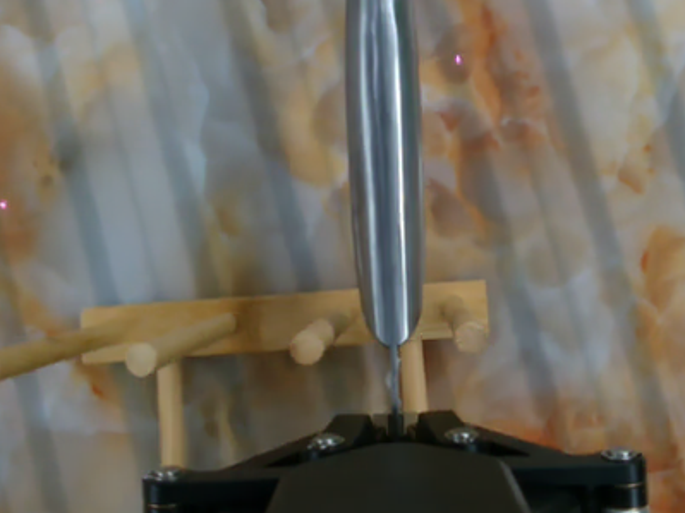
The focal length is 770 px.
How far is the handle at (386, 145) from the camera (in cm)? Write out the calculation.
Real size ≈ 1.5 cm
Edge pixels: (348, 147), (420, 144)
Apparent size = √((420 − 348)² + (147 − 144)²) = 72 px
Depth = focal length × real size / apparent size = 770 × 1.5 / 72 = 16.0 cm
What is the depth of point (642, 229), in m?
0.313
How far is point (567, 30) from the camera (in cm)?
31.8
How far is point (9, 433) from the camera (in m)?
0.315
